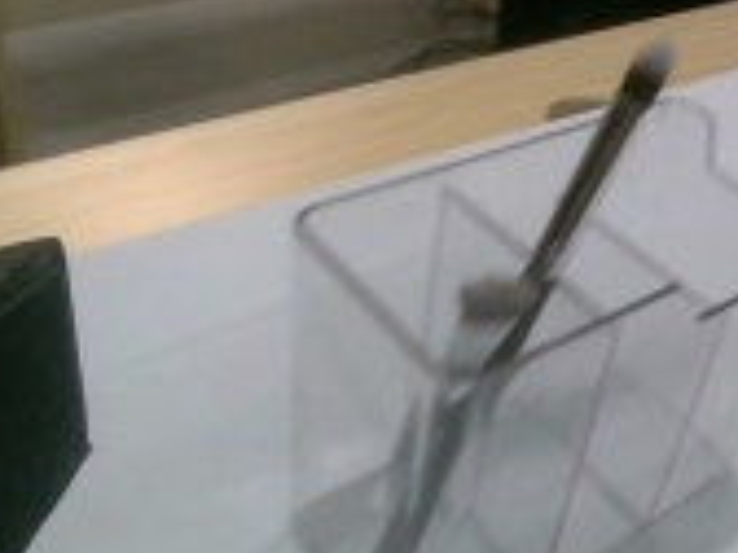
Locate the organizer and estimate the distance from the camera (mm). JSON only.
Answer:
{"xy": [551, 388], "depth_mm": 187}

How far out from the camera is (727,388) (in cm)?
24.6

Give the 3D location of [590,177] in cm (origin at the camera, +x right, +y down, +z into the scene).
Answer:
(4.6, -2.0, 19.3)

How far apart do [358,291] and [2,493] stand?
0.110 metres

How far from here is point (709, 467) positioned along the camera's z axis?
0.893 feet

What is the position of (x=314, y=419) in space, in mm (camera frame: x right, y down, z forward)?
(-12, 33, 226)

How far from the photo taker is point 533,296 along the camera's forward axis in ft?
0.656

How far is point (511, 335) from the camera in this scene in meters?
0.194

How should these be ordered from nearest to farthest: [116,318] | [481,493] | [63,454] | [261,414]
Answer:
1. [63,454]
2. [481,493]
3. [261,414]
4. [116,318]

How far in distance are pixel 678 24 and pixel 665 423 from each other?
455 mm

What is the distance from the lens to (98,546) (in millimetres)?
256

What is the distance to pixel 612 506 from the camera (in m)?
0.243

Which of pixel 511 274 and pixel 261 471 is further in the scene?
pixel 261 471

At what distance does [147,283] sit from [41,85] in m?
1.539

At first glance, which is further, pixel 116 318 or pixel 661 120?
pixel 116 318

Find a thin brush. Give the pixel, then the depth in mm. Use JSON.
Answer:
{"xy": [529, 313], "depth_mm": 196}

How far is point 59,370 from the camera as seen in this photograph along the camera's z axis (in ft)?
0.296

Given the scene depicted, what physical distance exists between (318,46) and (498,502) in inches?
73.19

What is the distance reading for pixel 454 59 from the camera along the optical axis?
200.9 centimetres
